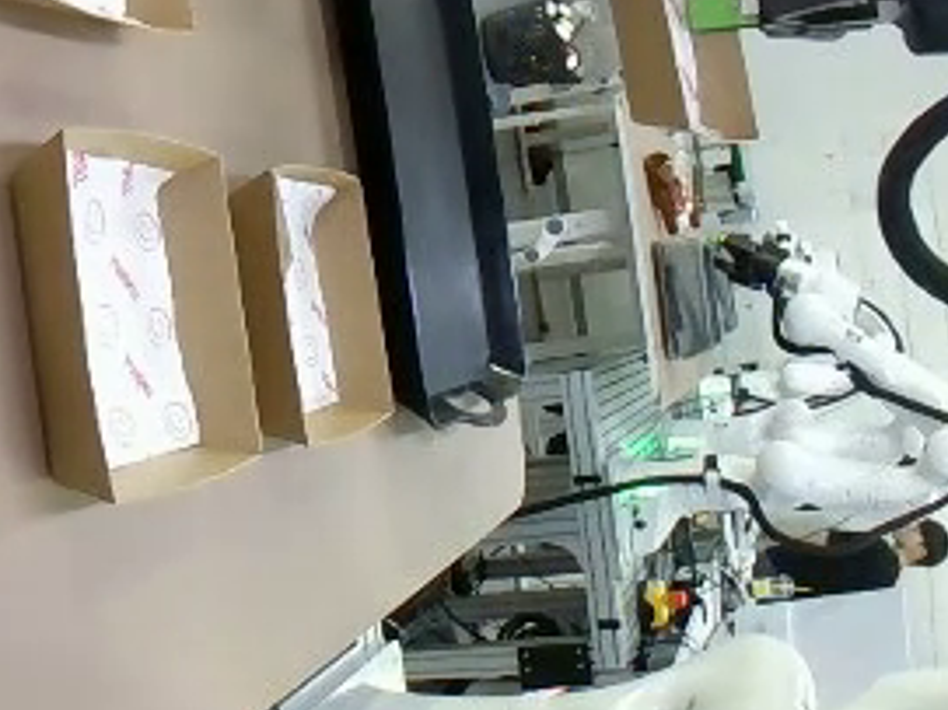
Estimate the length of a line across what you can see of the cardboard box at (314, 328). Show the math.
Real size ~ 15.6 cm
Edges: (290, 164), (331, 438)
Size in the image = sqrt((331 - 290)**2 + (438 - 164)**2) = 277 px
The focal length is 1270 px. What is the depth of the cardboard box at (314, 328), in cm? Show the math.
Distance from the camera = focal length * real size / size in the image = 1270 * 15.6 / 277 = 71.5 cm
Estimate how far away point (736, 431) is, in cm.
281.9
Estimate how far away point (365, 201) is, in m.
0.825
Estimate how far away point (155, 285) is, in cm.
56.6
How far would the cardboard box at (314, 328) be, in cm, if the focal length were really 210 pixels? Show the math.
Distance from the camera = focal length * real size / size in the image = 210 * 15.6 / 277 = 11.8 cm
